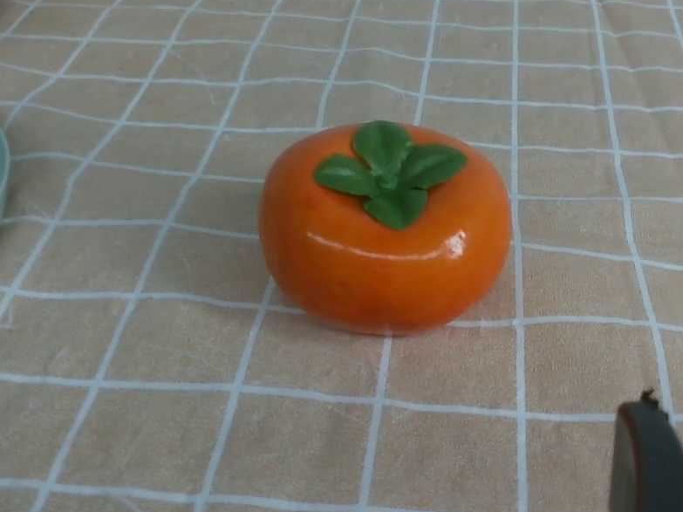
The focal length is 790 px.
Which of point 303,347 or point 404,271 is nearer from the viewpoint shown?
point 404,271

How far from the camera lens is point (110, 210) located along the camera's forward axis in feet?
1.142

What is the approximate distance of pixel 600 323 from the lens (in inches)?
11.22

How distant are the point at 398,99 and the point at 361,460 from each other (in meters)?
0.215

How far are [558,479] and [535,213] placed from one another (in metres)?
0.131

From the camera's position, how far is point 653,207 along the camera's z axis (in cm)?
33.4

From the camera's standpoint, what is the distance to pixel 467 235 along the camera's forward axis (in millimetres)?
253

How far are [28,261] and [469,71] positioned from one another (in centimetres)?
23.9

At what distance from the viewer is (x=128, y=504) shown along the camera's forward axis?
24.5cm

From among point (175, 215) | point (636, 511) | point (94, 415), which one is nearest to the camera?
point (636, 511)

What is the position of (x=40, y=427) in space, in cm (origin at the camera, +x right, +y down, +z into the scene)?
(-9.7, 5.6, 26.9)

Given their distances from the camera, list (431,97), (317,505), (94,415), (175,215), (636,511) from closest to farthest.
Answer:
(636,511) < (317,505) < (94,415) < (175,215) < (431,97)

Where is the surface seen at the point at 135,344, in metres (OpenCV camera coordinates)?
(-0.073, 0.032, 0.292)

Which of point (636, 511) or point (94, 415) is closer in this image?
point (636, 511)

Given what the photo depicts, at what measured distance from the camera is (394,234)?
25.0 centimetres

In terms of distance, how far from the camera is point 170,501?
245 mm

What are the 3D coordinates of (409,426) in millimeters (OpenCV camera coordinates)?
(22, 56, 257)

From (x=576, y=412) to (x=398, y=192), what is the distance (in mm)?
94

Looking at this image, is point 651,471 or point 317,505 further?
point 317,505

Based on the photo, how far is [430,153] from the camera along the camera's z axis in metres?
0.271

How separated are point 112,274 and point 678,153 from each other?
0.845 ft

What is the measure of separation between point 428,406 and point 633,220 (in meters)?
0.134

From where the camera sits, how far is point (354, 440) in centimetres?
25.5
